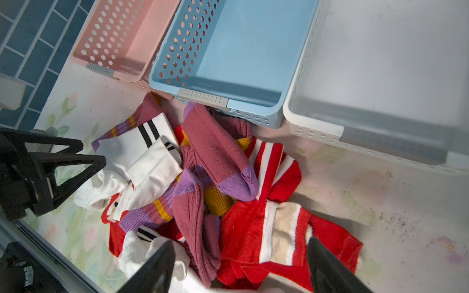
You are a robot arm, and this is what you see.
depth to the red plush sock located at (243, 228) - 9.0 in.
